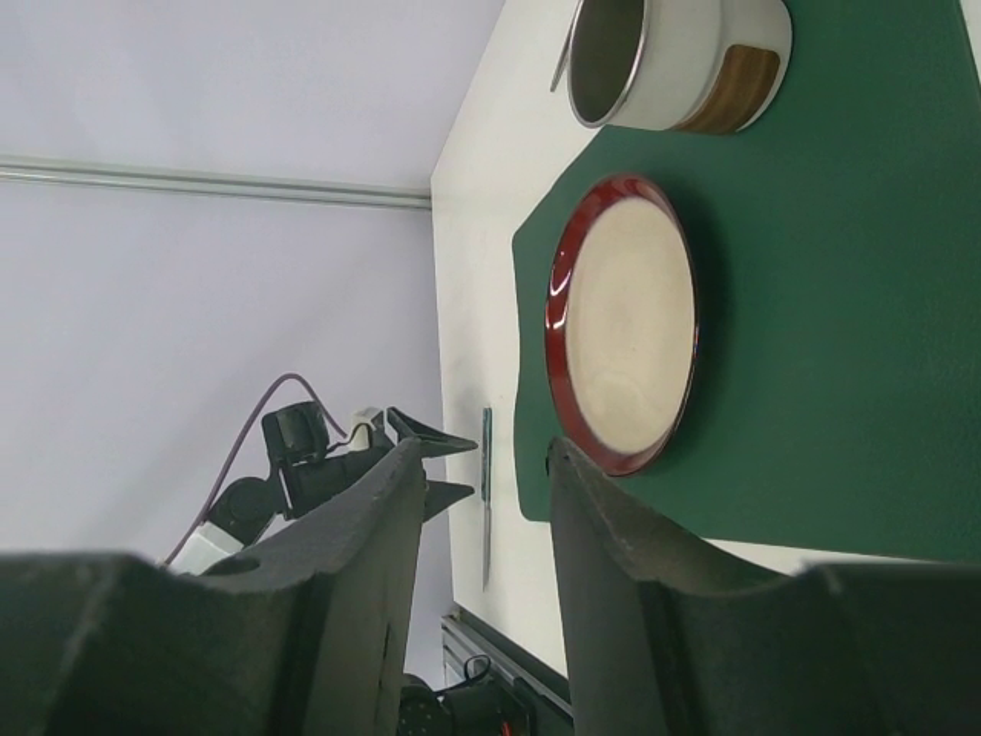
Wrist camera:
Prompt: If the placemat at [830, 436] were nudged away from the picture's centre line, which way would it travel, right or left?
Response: right

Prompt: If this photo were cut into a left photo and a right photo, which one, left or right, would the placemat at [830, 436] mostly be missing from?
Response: left

